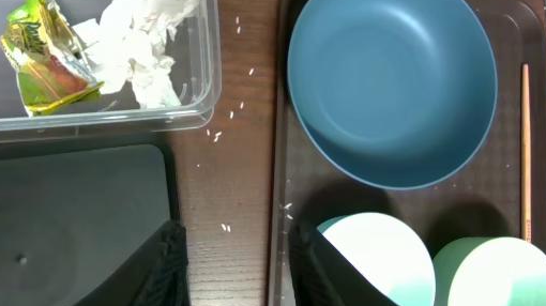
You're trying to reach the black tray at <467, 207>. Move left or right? right
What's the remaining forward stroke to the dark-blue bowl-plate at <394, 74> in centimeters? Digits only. 26.4
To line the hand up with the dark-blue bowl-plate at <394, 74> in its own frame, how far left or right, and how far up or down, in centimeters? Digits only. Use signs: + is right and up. (16.1, -4.3)
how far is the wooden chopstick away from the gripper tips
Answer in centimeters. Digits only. 43.6
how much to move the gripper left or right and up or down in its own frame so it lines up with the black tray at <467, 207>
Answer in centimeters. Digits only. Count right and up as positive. (23.8, -16.6)
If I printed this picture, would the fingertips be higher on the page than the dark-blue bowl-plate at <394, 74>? no
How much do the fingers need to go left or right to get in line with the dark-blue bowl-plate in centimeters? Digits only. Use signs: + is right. 16.1
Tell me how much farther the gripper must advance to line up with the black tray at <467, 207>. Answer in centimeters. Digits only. 20.7
